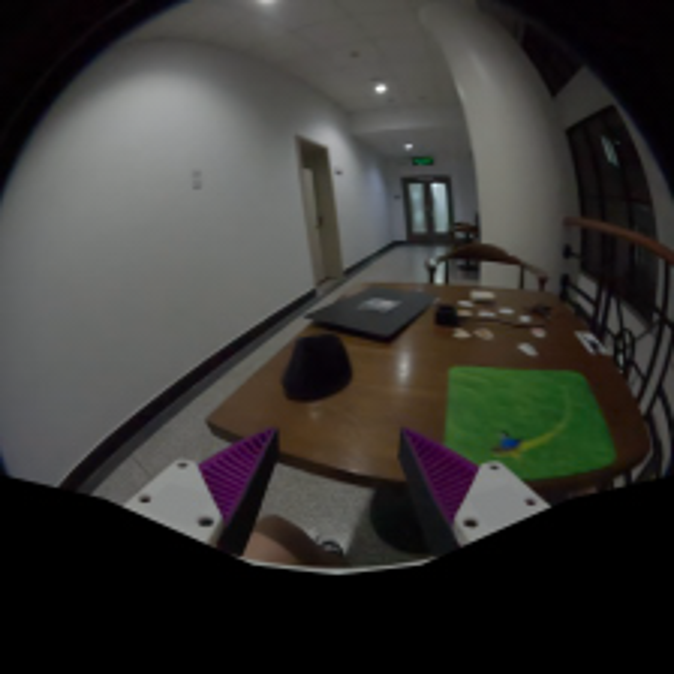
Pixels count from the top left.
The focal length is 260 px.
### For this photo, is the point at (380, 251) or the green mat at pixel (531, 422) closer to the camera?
green mat at pixel (531, 422)

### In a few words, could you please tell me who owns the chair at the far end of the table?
The photo can't tell.

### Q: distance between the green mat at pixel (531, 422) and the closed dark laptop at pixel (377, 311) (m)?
0.430

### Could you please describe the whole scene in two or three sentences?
A wooden table stands in a dim indoor corridor with pale walls, and several items are spread across its top. Two gripper jaws reach in from the lower edge of the view. Farther back there are a chair, doors and ceiling lights, with a metal railing along the right side.

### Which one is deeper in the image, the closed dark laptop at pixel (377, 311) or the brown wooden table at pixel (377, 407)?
closed dark laptop

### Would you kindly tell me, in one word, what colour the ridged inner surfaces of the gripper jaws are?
Purple

